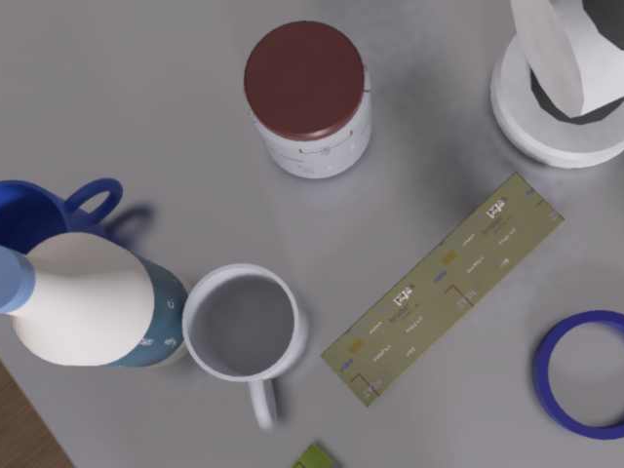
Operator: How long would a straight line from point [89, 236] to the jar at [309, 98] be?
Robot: Around 0.172 m.
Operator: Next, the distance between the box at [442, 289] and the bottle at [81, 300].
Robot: Estimated: 0.277 m.
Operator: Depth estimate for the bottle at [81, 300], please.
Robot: Around 0.486 m.
